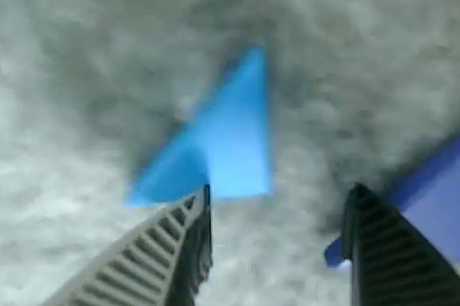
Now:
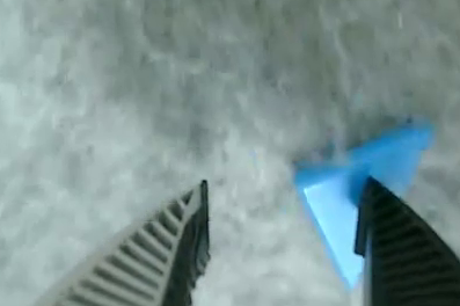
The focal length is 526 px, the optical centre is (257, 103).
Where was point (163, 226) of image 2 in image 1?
on the gripper
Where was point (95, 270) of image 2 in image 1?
on the gripper
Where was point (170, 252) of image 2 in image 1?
on the gripper
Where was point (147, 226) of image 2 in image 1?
on the gripper
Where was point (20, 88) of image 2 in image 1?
out of view
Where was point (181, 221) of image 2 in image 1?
on the gripper
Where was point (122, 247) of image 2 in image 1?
on the gripper
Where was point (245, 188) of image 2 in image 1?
out of view
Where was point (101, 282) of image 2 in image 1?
on the gripper
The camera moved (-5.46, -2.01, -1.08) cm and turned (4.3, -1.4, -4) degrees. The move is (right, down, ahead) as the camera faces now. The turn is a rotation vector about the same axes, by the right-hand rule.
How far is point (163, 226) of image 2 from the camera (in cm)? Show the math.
Same point in image 1: it moves with the camera, so can't triangulate
Depth by eye ≈ 10.6 cm
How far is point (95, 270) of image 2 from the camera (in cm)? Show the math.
Same point in image 1: it moves with the camera, so can't triangulate
Depth by eye ≈ 9.2 cm
